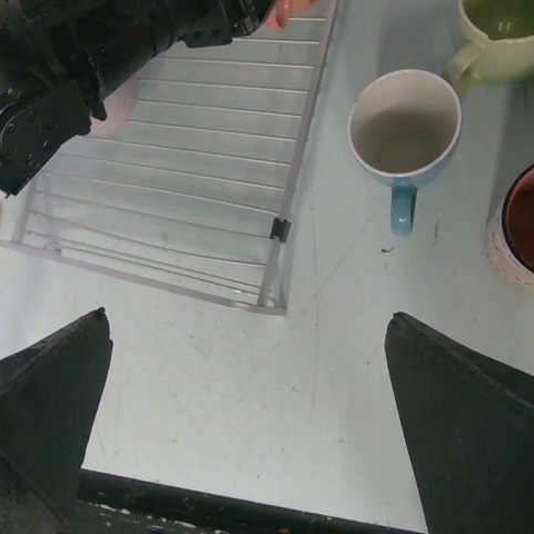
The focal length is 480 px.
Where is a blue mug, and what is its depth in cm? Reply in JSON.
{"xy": [403, 130], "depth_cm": 43.2}
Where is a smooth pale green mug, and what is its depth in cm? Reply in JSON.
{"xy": [495, 49], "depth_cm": 35.9}
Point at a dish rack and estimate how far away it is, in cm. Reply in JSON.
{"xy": [158, 200], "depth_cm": 54.3}
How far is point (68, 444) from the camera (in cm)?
11.5
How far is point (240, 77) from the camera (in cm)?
52.0
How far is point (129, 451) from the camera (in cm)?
53.0
